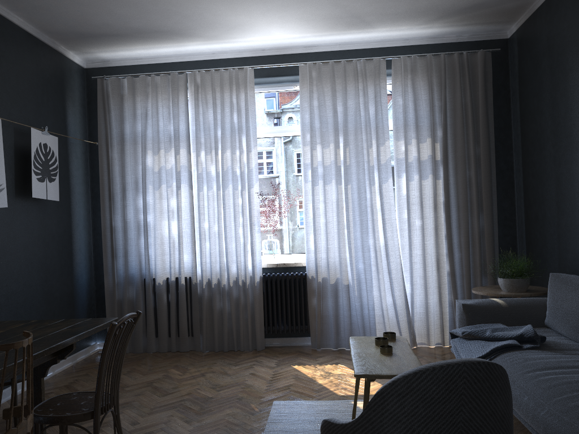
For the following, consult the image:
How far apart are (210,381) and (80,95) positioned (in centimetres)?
319

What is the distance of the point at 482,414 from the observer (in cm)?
141

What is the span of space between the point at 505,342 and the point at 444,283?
1.71 metres

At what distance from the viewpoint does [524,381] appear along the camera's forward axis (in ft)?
8.23

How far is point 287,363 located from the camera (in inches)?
173

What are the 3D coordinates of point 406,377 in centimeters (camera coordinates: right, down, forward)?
(32, 42, 138)

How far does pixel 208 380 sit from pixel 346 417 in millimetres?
1351

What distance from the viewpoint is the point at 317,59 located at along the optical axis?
16.6 feet

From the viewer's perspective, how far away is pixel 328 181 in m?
4.83

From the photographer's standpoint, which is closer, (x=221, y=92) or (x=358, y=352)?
(x=358, y=352)

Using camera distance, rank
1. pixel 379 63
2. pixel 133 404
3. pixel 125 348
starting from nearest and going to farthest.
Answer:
pixel 125 348, pixel 133 404, pixel 379 63

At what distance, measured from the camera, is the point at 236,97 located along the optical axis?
490 centimetres

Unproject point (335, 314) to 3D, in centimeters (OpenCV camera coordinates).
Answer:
(44, 86, 481)

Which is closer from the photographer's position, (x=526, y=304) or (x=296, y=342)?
(x=526, y=304)

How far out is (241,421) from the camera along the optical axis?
123 inches

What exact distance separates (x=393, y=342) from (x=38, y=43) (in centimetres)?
393

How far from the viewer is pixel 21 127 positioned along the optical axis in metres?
4.10

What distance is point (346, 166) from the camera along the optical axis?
15.7 feet

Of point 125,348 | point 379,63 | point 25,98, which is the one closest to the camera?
point 125,348

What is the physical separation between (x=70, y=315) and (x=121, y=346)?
8.75ft

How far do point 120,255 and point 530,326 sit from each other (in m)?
3.78

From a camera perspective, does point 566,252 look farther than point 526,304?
Yes

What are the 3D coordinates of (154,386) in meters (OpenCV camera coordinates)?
(-1.05, 1.26, 3.91)
